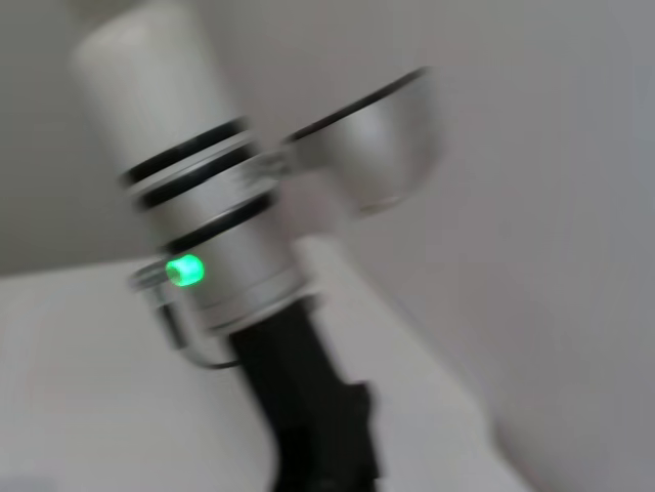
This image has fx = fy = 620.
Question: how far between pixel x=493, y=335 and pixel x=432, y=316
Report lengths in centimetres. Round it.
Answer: approx. 10 cm

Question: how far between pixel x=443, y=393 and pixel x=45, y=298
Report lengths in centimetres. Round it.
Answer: approx. 47 cm

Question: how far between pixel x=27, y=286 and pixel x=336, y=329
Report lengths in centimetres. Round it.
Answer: approx. 38 cm

